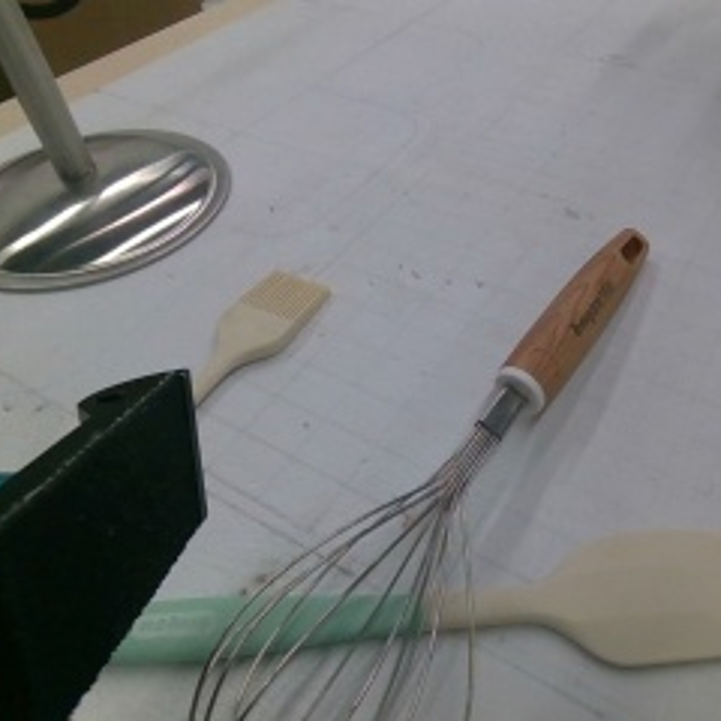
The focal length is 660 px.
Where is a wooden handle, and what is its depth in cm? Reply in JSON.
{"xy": [578, 325], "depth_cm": 24.9}
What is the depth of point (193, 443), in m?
0.10
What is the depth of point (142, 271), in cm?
30.9
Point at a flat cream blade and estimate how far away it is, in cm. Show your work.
Position in the image: (629, 599)
Opposite edges: (608, 538), (621, 669)
Apparent size = sqrt((621 - 608)^2 + (669 - 538)^2) = 132 px
Real size: about 3.9 cm
Distance from the camera = focal length * real size / apparent size = 660 * 3.9 / 132 = 19.5 cm
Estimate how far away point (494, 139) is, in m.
0.39
